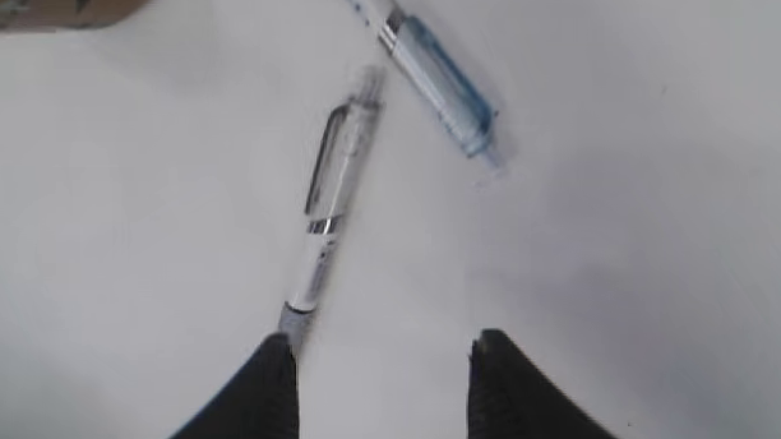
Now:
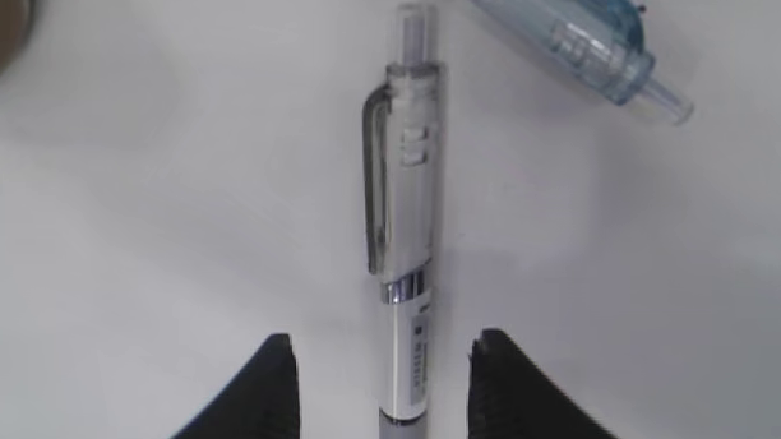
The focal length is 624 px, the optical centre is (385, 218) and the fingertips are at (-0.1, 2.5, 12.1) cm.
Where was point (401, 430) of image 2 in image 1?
[296, 316]
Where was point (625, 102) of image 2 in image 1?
[472, 157]
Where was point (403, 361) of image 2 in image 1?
[308, 273]
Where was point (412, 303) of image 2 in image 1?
[324, 237]
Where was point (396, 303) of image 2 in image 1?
[313, 234]
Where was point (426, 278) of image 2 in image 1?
[337, 226]
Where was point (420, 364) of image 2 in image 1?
[318, 277]
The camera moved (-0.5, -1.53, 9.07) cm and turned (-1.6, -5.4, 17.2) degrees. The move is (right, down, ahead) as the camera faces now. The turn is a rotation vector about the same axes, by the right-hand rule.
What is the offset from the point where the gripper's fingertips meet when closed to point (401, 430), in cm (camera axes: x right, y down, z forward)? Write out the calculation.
In image 1: (296, 316)
Lens distortion: small
Without the rotation = (296, 316) rotated by (1.6, 5.4, -17.2) degrees = (385, 311)
Parallax in y = 311 − 430 = -119 px
Pixels from centre = 311 − 218 = 93 px
Depth = (focal length × move down − pixels from centre × move ahead) / parallax = (624 × (-1.53) − 93 × 9.07) / (-119) = (-954.72 − 843.51) / (-119) = -1798.23 / (-119) = 15.1 cm
Right of the camera = (x − centre x) × depth / focal length = (401 − 385) × 15.1 / 624 = 0.4 cm
Down from the camera = (y − centre y) × depth / focal length = (430 − 218) × 15.1 / 624 = 5.1 cm
From the fingertips = (right, down, depth) − fingertips = (0.4, 5.1, 15.1) − (-0.1, 2.5, 12.1) = (0.5, 2.6, 3.0) cm
Between the fingers? no
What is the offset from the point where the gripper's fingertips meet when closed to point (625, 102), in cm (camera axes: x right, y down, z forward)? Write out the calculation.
In image 1: (472, 157)
Lens distortion: small
Without the rotation = (472, 157) rotated by (1.6, 5.4, -17.2) degrees = (507, 106)
Parallax in x = 507 − 625 = -118 px
Pixels from centre = 507 − 385 = 122 px
Depth = (focal length × move right − pixels from centre × move ahead) / parallax = (624 × (-0.5) − 122 × 9.07) / (-118) = (-312 − 1106.54) / (-118) = -1418.54 / (-118) = 12.0 cm
Right of the camera = (x − centre x) × depth / focal length = (625 − 385) × 12.0 / 624 = 4.6 cm
Down from the camera = (y − centre y) × depth / focal length = (102 − 218) × 12.0 / 624 = -2.2 cm
From the fingertips = (right, down, depth) − fingertips = (4.6, -2.2, 12.0) − (-0.1, 2.5, 12.1) = (4.7, -4.7, -0.1) cm
Between the fingers? no
